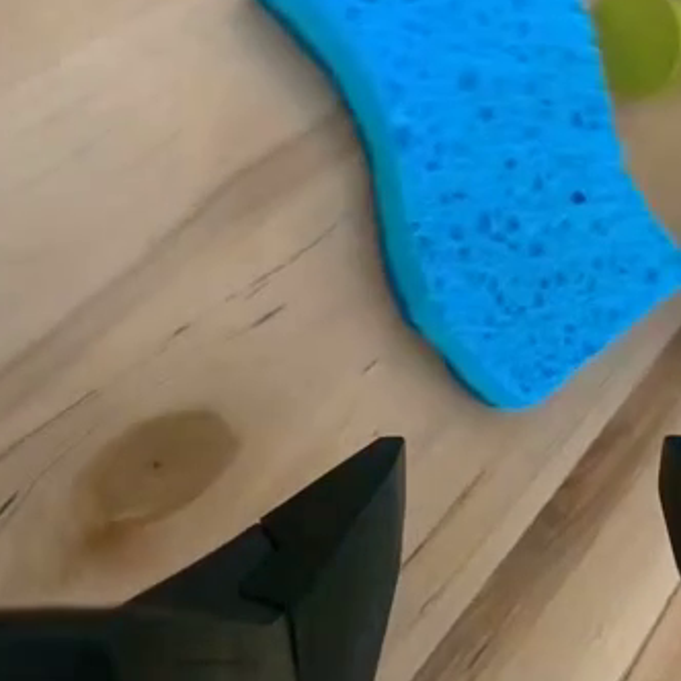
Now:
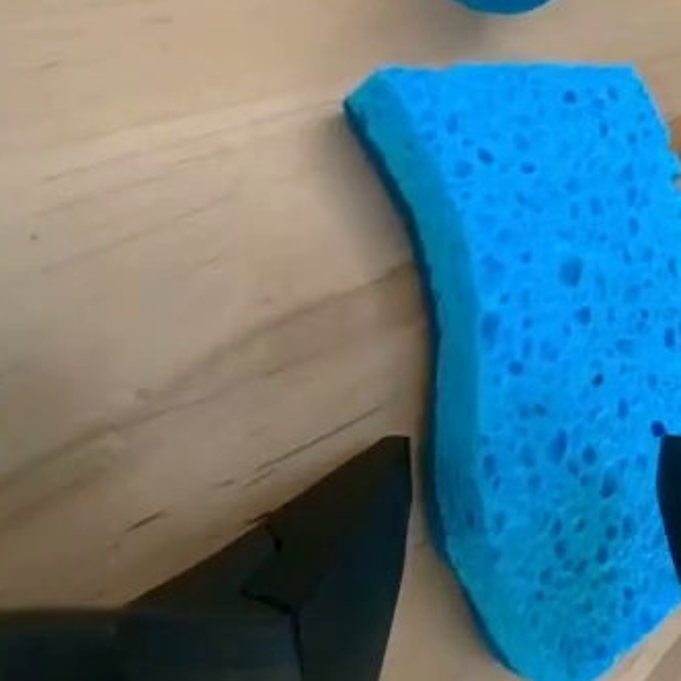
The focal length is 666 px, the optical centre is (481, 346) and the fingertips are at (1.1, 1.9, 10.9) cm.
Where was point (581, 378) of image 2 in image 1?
[494, 165]
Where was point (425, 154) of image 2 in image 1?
[320, 6]
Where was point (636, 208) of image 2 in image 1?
[524, 12]
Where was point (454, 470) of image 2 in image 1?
[400, 254]
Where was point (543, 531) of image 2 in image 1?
[481, 288]
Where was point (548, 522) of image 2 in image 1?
[484, 280]
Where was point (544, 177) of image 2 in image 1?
[428, 3]
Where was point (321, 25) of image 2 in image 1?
out of view
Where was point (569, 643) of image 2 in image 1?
[519, 368]
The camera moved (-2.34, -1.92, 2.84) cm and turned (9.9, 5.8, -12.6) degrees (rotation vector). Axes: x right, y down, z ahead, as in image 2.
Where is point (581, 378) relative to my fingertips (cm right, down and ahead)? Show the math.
In image 1: (494, 165)
Lens distortion: small
Corrected for the turn = (494, 165) rotated by (-9.9, -5.8, 12.6) degrees = (453, 283)
Shift in x = 453 - 581 = -128 px
Pixels from centre = 453 - 481 = -28 px
Depth = (focal length · move right - pixels from centre · move ahead) / shift = (666 · (-2.34) - (-28) · 2.84) / (-128) = (-1558.44 - (-79.52)) / (-128) = -1478.92 / (-128) = 11.6 cm
Right of the camera = (x - centre x) · depth / focal length = (581 - 481) · 11.6 / 666 = 1.7 cm
Down from the camera = (y - centre y) · depth / focal length = (378 - 346) · 11.6 / 666 = 0.6 cm
Offset = (right, down, depth) - fingertips = (1.7, 0.6, 11.6) - (1.1, 1.9, 10.9) = (0.6, -1.3, 0.7) cm
If I closed now, would that point be between the fingertips? maybe
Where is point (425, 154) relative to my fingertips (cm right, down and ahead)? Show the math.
In image 1: (320, 6)
Lens distortion: small
Corrected for the turn = (320, 6) rotated by (-9.9, -5.8, 12.6) degrees = (325, 102)
Shift in x = 325 - 425 = -100 px
Pixels from centre = 325 - 481 = -156 px
Depth = (focal length · move right - pixels from centre · move ahead) / shift = (666 · (-2.34) - (-156) · 2.84) / (-100) = (-1558.44 - (-443.04)) / (-100) = -1115.4 / (-100) = 11.2 cm
Right of the camera = (x - centre x) · depth / focal length = (425 - 481) · 11.2 / 666 = -0.9 cm
Down from the camera = (y - centre y) · depth / focal length = (154 - 346) · 11.2 / 666 = -3.2 cm
Offset = (right, down, depth) - fingertips = (-0.9, -3.2, 11.2) - (1.1, 1.9, 10.9) = (-2.0, -5.1, 0.3) cm
If I closed now, would that point be between the fingertips? no
